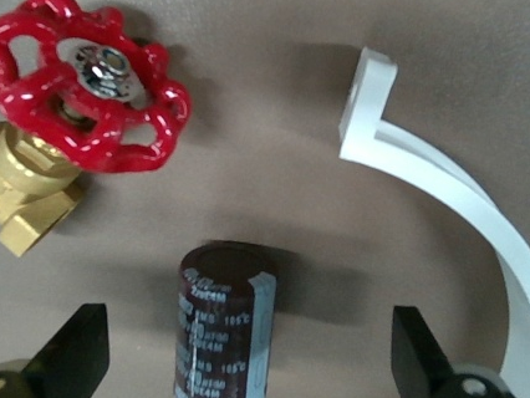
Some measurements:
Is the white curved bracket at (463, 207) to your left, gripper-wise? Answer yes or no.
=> no
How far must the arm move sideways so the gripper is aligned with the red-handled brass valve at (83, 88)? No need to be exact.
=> left by 3 cm
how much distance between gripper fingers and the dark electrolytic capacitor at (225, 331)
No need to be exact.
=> 3 cm
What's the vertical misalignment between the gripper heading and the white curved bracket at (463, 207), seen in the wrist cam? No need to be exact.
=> up by 5 cm
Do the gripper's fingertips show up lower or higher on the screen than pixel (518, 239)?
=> lower
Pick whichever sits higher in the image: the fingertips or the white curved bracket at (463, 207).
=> the white curved bracket at (463, 207)
